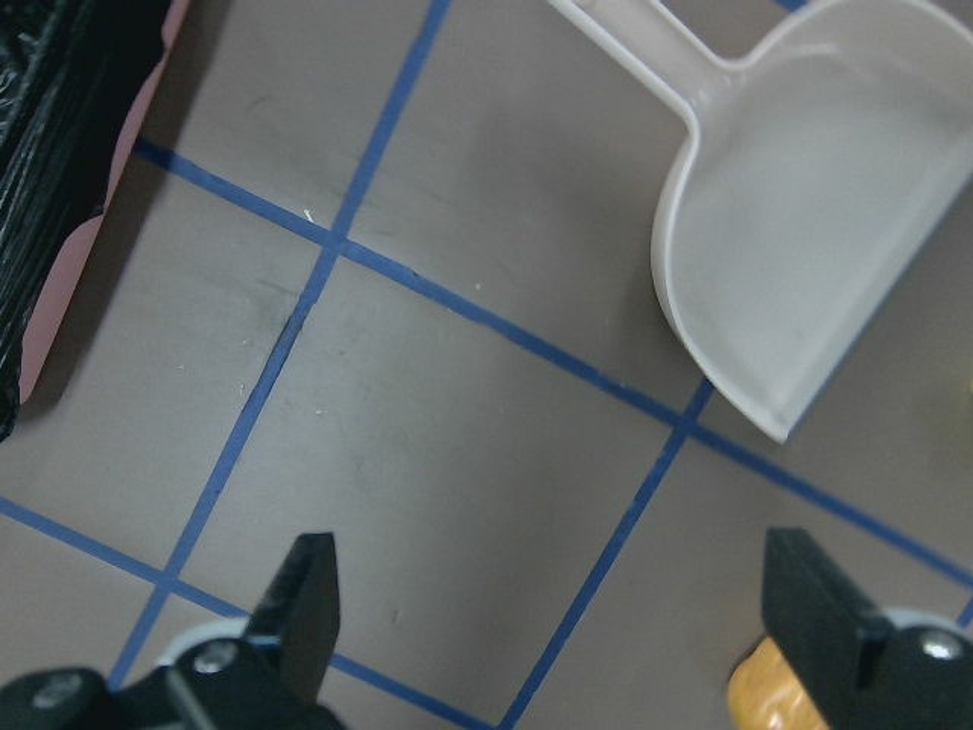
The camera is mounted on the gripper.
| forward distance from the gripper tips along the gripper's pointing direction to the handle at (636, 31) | 21 cm |
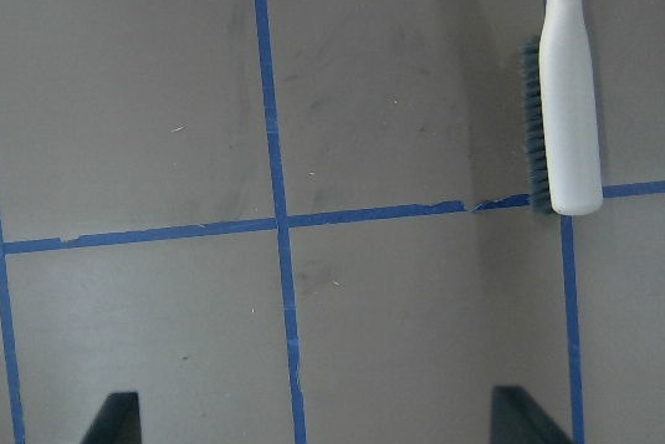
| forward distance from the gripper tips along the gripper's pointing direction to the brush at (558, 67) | 27 cm |
